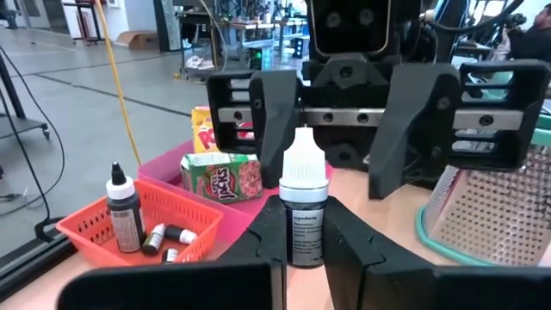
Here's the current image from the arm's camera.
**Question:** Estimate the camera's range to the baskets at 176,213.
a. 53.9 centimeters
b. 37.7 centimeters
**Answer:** b

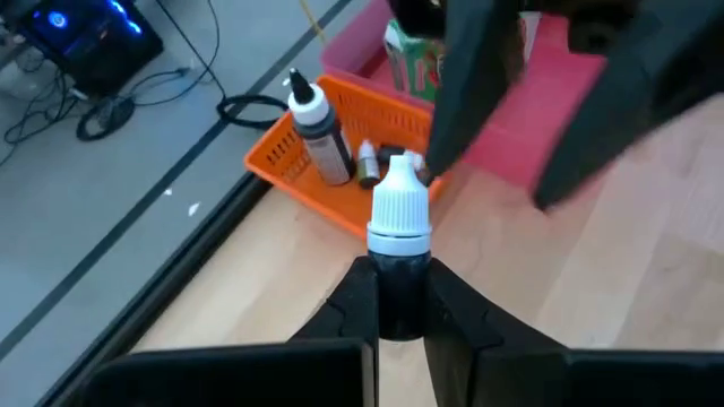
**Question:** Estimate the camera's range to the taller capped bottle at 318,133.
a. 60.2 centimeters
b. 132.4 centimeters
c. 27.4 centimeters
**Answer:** c

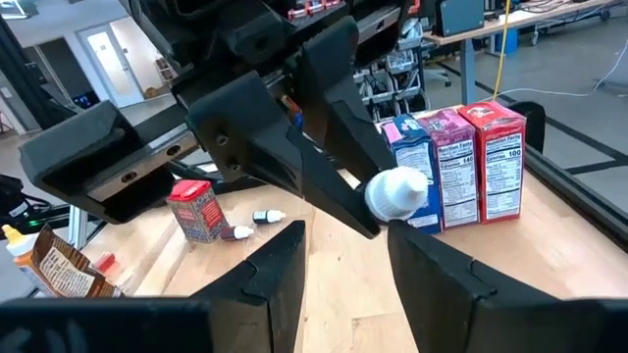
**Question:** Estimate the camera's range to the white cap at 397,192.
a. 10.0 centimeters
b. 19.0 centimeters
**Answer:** a

